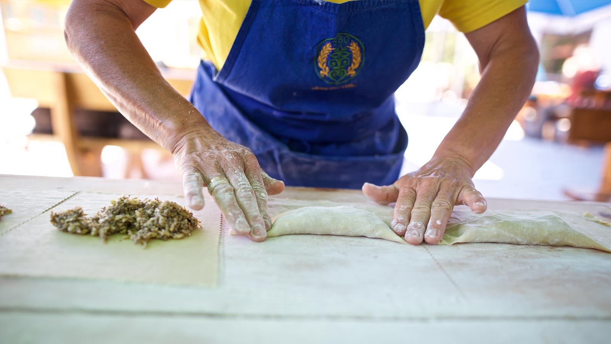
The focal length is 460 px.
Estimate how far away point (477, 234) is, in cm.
57.2
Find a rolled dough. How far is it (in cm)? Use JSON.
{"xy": [332, 223], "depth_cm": 56.8}
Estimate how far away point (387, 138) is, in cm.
83.1
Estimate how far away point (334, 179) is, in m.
0.829
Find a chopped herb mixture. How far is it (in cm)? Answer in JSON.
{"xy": [130, 220], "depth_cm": 53.2}
